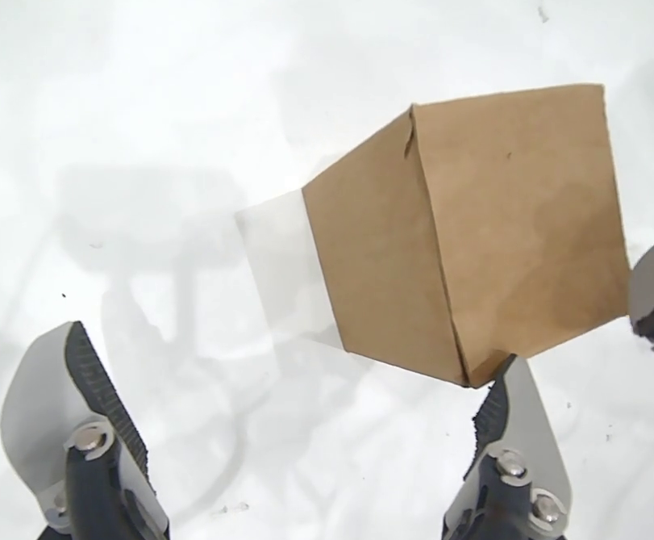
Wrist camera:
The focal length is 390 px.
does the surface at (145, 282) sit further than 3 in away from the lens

yes

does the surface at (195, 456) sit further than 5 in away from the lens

yes

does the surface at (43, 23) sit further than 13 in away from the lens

no

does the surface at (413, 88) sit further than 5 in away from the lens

yes

